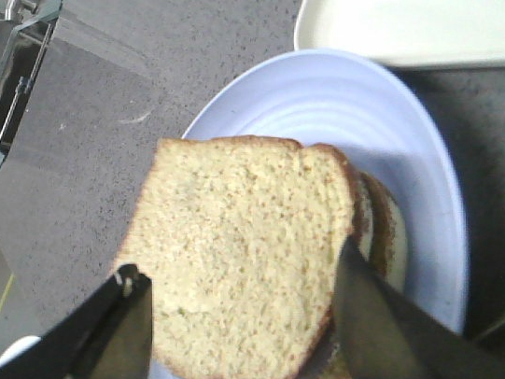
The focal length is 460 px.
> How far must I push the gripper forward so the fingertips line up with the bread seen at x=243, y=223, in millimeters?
Roughly 79mm ahead of the tips.
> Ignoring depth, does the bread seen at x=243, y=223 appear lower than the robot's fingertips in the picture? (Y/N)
N.
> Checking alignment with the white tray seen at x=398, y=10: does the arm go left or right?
The answer is right.
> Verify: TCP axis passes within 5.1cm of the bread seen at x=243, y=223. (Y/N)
Y
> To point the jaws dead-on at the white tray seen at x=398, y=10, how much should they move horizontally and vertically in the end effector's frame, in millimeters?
Go 80mm right and 63mm up.
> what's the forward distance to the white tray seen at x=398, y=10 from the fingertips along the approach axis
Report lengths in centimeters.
About 14.9cm along the axis.
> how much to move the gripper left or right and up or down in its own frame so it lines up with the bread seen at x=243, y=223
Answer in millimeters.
The gripper should go 2mm right and 21mm down.
